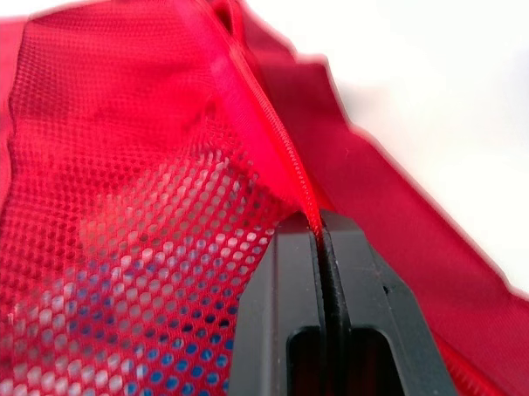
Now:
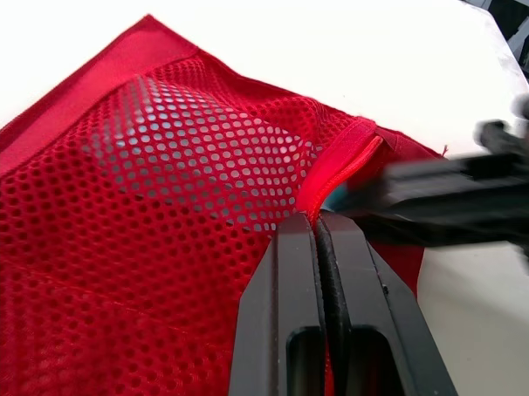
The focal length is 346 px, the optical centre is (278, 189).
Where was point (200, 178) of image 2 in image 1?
moved
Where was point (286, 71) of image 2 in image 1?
out of view
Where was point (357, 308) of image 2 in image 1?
on the gripper
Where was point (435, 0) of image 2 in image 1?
out of view
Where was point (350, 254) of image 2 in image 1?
on the gripper
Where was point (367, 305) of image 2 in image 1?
on the gripper
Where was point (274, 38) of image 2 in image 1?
out of view
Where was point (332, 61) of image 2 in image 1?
out of view
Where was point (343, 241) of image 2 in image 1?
on the gripper
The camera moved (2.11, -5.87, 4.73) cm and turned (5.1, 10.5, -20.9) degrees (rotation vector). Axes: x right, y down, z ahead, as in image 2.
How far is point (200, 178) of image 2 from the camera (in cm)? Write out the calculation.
Match in image 1: it moved, so can't triangulate
Estimated depth ≈ 11.5 cm
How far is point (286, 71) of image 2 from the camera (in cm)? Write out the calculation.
Match in image 1: out of view, so can't triangulate
Estimated depth ≈ 24.1 cm
